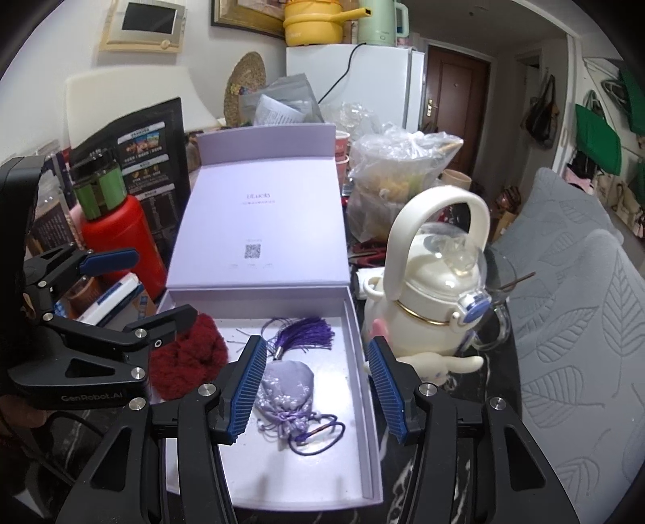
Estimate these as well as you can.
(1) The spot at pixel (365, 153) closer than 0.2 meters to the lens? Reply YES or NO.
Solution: NO
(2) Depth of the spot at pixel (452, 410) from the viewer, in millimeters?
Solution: Depth: 66 millimeters.
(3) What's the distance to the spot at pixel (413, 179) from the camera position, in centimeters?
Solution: Its depth is about 34.6 centimeters.
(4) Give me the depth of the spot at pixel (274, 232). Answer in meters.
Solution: It's about 0.299 meters away.
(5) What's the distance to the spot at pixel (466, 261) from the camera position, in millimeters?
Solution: Depth: 153 millimeters.
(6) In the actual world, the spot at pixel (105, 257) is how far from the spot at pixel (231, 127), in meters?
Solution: Approximately 0.492 meters.
